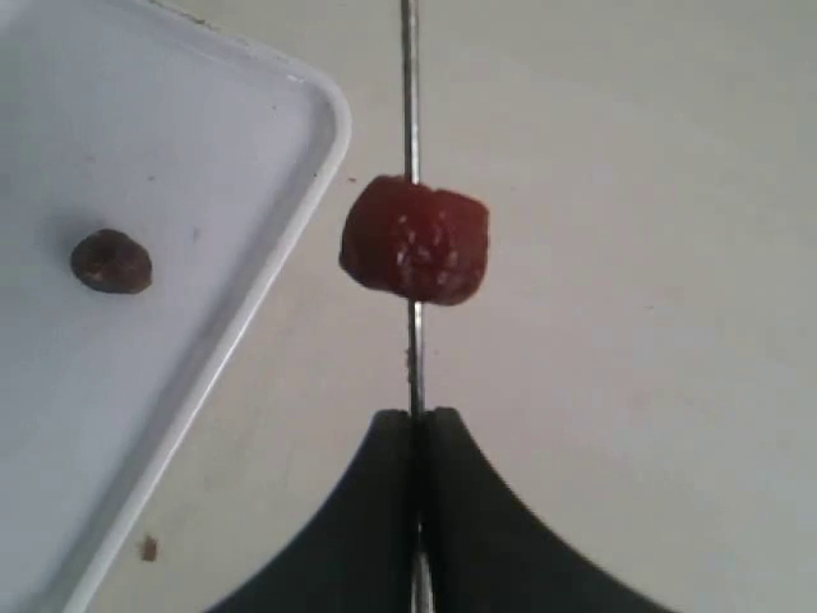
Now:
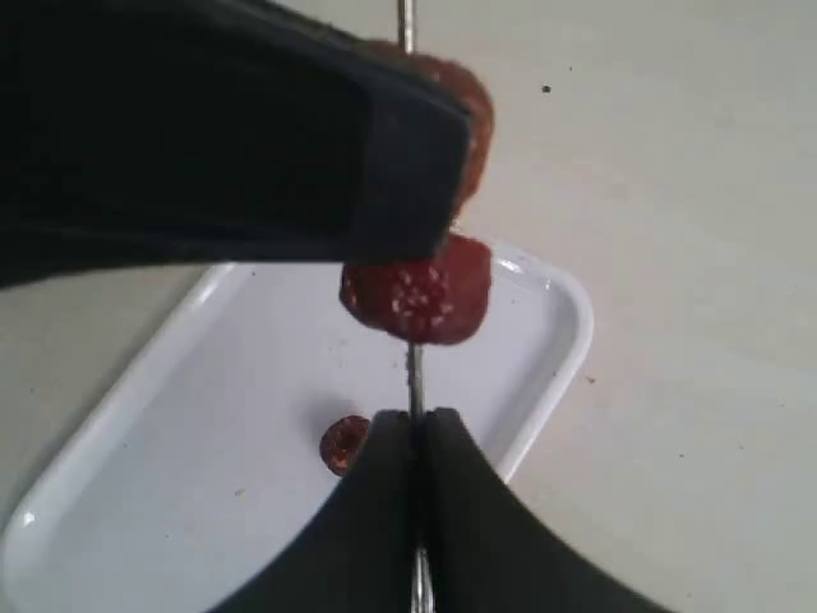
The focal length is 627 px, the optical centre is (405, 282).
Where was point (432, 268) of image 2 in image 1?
moved
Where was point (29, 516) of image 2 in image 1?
out of view
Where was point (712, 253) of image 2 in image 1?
[460, 52]
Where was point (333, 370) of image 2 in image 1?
[81, 186]
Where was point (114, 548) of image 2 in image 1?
out of view
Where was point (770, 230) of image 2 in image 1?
[510, 29]
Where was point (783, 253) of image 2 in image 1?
[519, 51]
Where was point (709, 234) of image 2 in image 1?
[458, 33]
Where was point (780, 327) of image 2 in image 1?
[513, 120]
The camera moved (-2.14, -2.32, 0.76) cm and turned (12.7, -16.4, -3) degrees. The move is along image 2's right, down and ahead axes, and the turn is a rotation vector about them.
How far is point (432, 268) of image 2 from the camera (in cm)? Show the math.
Same point in image 1: it moved, so can't triangulate
Depth ≈ 9.7 cm
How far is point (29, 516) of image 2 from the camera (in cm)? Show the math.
Same point in image 1: out of view, so can't triangulate
Depth ≈ 30.6 cm
